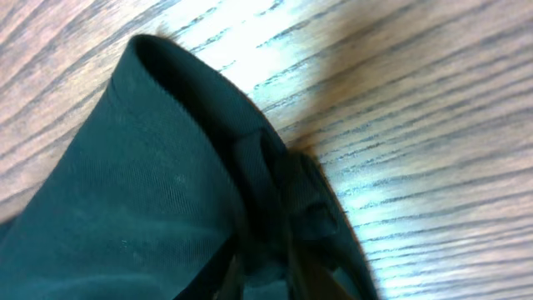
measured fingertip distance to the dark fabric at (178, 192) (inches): 2
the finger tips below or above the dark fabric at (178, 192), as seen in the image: below
